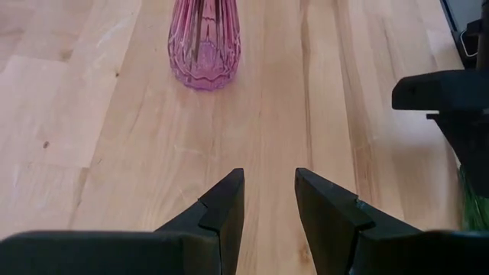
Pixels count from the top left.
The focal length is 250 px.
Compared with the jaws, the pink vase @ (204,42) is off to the left.
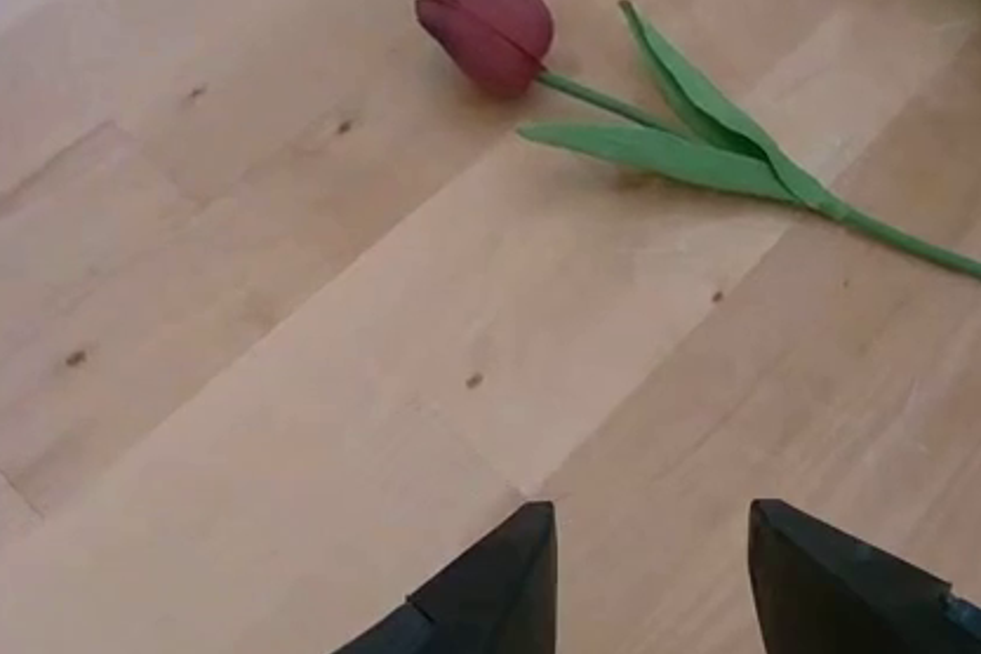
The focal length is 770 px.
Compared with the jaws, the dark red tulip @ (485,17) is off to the left.
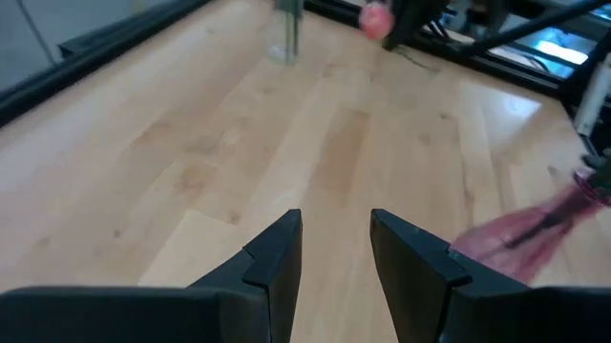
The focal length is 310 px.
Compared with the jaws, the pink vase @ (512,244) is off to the right.
